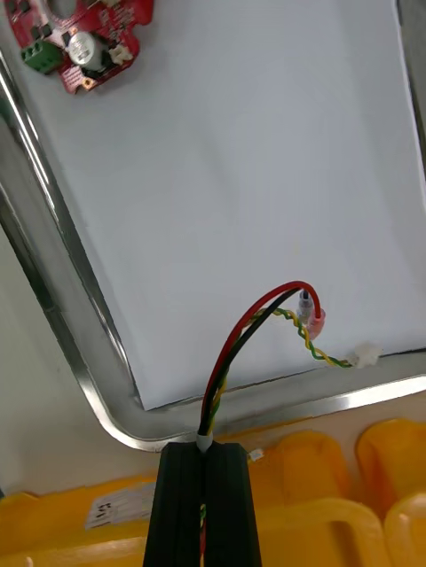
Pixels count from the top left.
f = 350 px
Prompt: Estimate the distance between the camera and the spot at pixel <34, 504>.
[A] 4.4 cm
[B] 28.6 cm
[C] 8.2 cm
[D] 15.3 cm
Response: [B] 28.6 cm

Prompt: How far does the camera sit from the spot at pixel <274, 341>?
[A] 12.4 cm
[B] 80.0 cm
[C] 23.1 cm
[D] 43.0 cm
Response: [C] 23.1 cm

Prompt: is the camera less than 10 cm away from the spot at pixel <257, 339>
[A] No
[B] Yes
Response: [A] No

Prompt: Tell me how far into the scene the spot at pixel <236, 252> sits, measured from the camera.
[A] 13.8 cm
[B] 34.7 cm
[C] 21.9 cm
[D] 55.0 cm
Response: [C] 21.9 cm

Prompt: What's farther from the viewpoint: the spot at pixel <264, 475> or the spot at pixel <135, 480>?
[A] the spot at pixel <135, 480>
[B] the spot at pixel <264, 475>
Response: [A] the spot at pixel <135, 480>

Prompt: What is the depth value of the spot at pixel <305, 206>?
[A] 20.7 cm
[B] 31.4 cm
Response: [A] 20.7 cm

Prompt: How far does the spot at pixel <257, 339> sit from the spot at pixel <236, 252>?
[A] 3.4 cm
[B] 6.0 cm
[C] 1.9 cm
Response: [B] 6.0 cm

